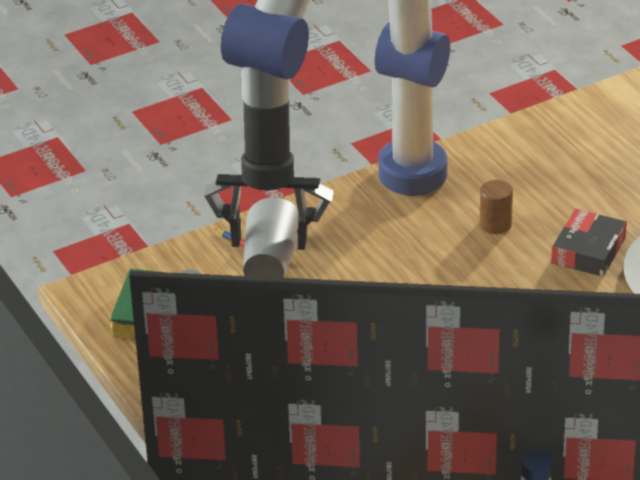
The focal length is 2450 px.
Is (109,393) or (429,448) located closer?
(429,448)

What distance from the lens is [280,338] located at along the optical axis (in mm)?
2478

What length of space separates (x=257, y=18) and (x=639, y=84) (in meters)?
0.867

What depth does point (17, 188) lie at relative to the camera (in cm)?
435.5

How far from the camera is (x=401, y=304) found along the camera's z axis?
243.3cm

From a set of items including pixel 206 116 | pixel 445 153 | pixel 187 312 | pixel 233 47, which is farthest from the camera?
pixel 206 116

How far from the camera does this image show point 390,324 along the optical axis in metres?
2.451

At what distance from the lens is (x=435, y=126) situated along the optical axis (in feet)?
14.653

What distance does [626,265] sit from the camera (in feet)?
10.064

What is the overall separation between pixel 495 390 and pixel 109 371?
2.096ft

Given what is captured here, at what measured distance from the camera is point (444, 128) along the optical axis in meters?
4.461

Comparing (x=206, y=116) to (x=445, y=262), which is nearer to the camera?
(x=445, y=262)

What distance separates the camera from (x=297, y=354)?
8.168 ft

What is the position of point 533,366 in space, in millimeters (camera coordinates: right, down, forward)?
(215, 127, 2467)

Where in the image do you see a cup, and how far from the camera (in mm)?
[270,238], 2820 mm

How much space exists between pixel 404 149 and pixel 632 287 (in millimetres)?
363

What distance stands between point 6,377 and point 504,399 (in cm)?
52.7

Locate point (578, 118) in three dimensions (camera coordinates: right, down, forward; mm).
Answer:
(352, -165, 3338)
